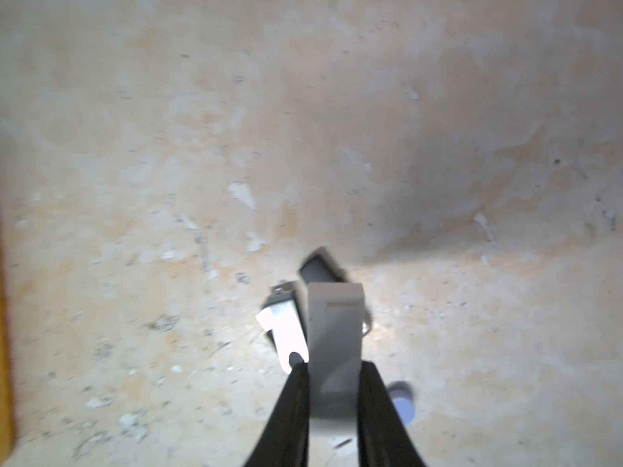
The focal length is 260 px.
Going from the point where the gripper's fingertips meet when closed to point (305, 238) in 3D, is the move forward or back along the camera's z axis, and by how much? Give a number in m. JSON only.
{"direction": "forward", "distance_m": 0.062}

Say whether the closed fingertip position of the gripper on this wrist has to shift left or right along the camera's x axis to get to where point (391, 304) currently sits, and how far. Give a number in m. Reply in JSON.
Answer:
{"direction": "right", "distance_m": 0.044}

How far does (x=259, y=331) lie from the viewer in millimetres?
171

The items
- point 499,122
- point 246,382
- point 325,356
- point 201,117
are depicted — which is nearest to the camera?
point 325,356

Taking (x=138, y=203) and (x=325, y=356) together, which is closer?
(x=325, y=356)

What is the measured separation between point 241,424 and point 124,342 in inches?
3.81

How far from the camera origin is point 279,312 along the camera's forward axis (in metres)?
0.166

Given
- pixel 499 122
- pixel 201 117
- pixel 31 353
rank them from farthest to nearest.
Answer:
pixel 31 353
pixel 201 117
pixel 499 122

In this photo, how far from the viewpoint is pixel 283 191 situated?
15.6 centimetres

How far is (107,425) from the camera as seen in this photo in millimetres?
199

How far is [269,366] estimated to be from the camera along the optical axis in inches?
6.84

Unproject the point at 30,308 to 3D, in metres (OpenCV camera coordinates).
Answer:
(-0.198, 0.049, 0.193)

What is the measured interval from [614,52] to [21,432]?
0.444m

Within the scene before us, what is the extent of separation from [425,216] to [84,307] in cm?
23.2

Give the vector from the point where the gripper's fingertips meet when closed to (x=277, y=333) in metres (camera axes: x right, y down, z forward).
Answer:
(-0.025, 0.010, 0.072)

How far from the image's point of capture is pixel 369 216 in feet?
0.496

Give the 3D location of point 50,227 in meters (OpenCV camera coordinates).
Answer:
(-0.174, -0.004, 0.181)

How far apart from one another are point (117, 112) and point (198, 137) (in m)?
0.054

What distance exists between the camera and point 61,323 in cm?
19.1

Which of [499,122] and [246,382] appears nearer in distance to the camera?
[499,122]

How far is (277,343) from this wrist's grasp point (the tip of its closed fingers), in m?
0.079

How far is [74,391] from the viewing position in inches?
7.81

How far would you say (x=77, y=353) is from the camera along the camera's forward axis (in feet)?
0.634

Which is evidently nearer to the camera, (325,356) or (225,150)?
(325,356)

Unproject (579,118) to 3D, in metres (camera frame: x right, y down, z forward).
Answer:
(0.139, -0.056, 0.129)

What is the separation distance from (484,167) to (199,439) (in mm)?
248

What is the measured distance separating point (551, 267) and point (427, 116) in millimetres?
105
